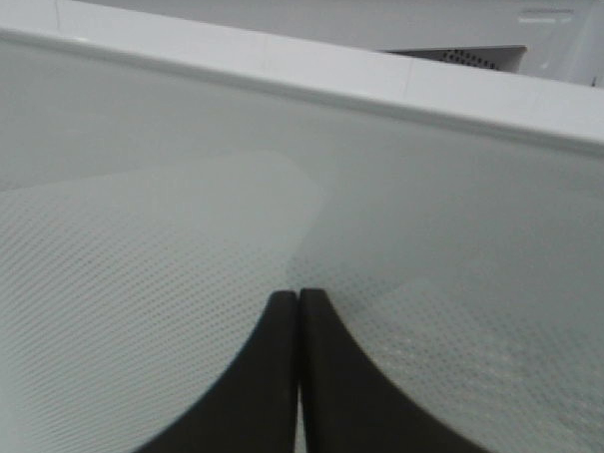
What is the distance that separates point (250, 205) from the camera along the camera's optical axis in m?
0.116

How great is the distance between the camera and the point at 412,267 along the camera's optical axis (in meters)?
0.114

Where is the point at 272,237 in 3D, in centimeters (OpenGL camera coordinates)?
(-0.7, -0.3, -11.9)

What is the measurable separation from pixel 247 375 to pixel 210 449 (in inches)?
0.80

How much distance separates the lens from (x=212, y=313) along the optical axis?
0.134 meters

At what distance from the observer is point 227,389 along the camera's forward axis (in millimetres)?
78

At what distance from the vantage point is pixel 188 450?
0.062m

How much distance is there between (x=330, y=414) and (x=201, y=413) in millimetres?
19

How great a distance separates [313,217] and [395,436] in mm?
57

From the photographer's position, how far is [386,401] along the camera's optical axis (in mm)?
74

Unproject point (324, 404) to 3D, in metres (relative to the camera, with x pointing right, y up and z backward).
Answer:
(0.003, -0.026, -0.074)

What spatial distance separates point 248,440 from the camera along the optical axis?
0.064m

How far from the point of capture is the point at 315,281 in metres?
0.122

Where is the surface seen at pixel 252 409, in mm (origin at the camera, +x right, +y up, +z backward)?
(-7, -26, -73)

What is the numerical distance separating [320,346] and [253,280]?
0.129 ft

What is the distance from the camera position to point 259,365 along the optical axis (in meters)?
0.085
